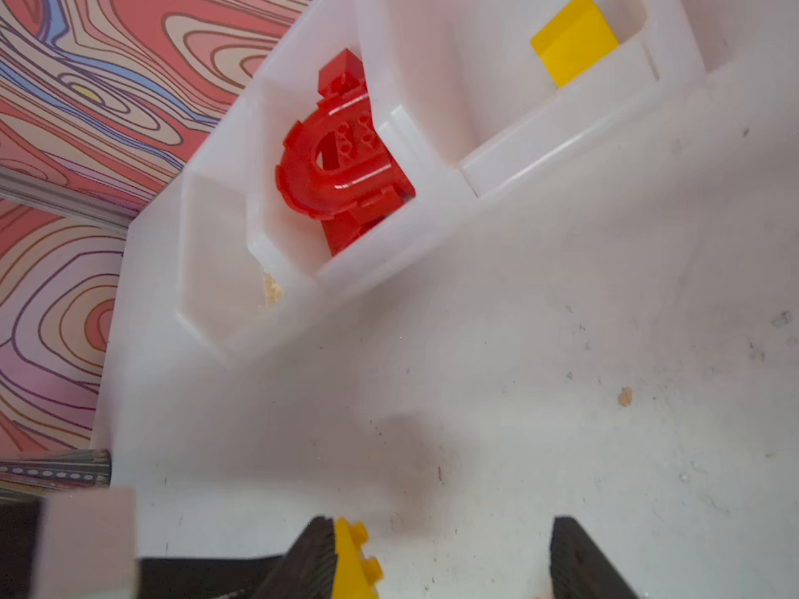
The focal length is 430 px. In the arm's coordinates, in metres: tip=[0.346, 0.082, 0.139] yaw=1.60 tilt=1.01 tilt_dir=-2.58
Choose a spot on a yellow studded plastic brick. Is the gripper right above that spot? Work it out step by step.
Yellow studded plastic brick: at (356, 575)
Spot straight below the gripper: (609, 502)
Offset right in the image ~ -0.083 m
Offset up in the image ~ -0.025 m
Image right, in the arm's axes = (cos(yaw), sin(yaw)) = (cos(1.60), sin(1.60)) = (-0.029, 1.000)
Image up, in the arm's axes = (-sin(yaw), cos(yaw)) = (-1.000, -0.029)
Move = offset right * image right + offset up * image up = -0.083 * (-0.029, 1.000) + (-0.025) * (-1.000, -0.029) = (0.027, -0.082) m
New position = tip + move = (0.346, 0.082) + (0.027, -0.082) = (0.373, 0.000) m
Distance to move = sqrt(0.027**2 + (-0.082)**2) = 0.086 m
Lined up (within 0.02 m)? 0.086 >= 0.02, so no
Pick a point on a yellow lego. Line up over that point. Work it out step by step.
Yellow lego: at (576, 39)
Spot straight below the gripper: (609, 502)
Offset right in the image ~ 0.026 m, ignoring height (the point only appears left of the landing spot because of the viewpoint)
Offset up in the image ~ 0.195 m
Image right, in the arm's axes = (cos(yaw), sin(yaw)) = (cos(1.60), sin(1.60)) = (-0.029, 1.000)
Image up, in the arm's axes = (-sin(yaw), cos(yaw)) = (-1.000, -0.029)
Move = offset right * image right + offset up * image up = 0.026 * (-0.029, 1.000) + 0.195 * (-1.000, -0.029) = (-0.196, 0.020) m
New position = tip + move = (0.346, 0.082) + (-0.196, 0.020) = (0.150, 0.102) m
Distance to move = sqrt((-0.196)**2 + 0.020**2) = 0.197 m
Lined up before the move (within 0.02 m)? 0.197 >= 0.02, so no
